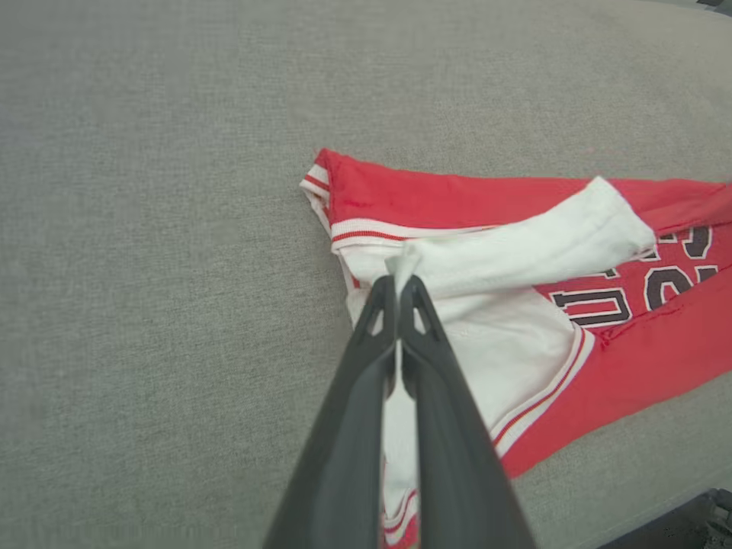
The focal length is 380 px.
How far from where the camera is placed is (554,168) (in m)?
0.271

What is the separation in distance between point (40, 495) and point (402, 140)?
0.881ft

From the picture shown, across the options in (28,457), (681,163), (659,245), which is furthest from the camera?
(681,163)

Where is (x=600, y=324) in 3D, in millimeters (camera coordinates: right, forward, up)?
(150, 232, -32)

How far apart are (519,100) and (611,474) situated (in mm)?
270

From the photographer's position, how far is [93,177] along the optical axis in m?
0.211

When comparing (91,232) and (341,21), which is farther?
(341,21)

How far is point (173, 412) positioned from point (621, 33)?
0.501 m

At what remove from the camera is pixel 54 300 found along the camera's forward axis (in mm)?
188

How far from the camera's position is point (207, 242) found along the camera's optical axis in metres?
0.208

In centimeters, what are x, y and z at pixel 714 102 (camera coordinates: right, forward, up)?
(35.4, 34.3, 17.5)

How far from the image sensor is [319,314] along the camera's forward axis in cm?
20.7

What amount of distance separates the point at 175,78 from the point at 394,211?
0.171m

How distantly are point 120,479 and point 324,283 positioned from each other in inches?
5.15

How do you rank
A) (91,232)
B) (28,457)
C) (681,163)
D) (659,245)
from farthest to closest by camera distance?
(681,163)
(659,245)
(91,232)
(28,457)

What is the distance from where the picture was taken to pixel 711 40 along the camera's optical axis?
1.297ft

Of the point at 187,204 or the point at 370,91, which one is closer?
the point at 187,204

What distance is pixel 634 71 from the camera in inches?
13.09

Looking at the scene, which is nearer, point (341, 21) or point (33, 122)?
point (33, 122)

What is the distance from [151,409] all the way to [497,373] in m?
0.176

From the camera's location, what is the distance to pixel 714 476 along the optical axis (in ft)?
0.746

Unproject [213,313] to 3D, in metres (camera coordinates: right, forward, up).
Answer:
(-0.079, 0.198, -0.020)

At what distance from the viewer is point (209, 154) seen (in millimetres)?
226
